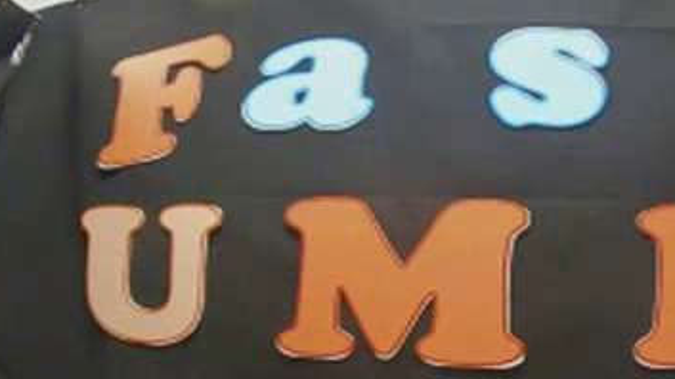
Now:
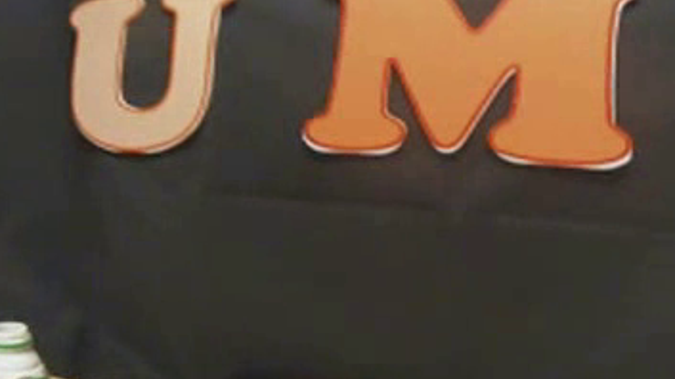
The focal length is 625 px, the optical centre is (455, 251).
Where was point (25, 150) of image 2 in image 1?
[46, 325]
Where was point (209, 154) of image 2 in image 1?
[204, 350]
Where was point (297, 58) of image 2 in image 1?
[269, 280]
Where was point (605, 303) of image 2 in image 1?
out of view
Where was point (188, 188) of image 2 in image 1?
[187, 373]
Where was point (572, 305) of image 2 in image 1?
out of view
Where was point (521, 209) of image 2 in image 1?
out of view
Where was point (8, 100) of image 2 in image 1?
[32, 283]
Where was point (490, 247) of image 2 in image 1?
out of view
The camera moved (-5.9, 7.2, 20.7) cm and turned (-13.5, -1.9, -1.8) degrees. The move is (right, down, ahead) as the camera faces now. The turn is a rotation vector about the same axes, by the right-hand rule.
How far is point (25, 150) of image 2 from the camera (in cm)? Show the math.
Match in image 1: (46, 325)
Lens distortion: too large to triangulate
Depth: about 70.8 cm
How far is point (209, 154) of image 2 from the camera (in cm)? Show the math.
Match in image 1: (204, 350)
Lens distortion: too large to triangulate
Depth: about 66.0 cm
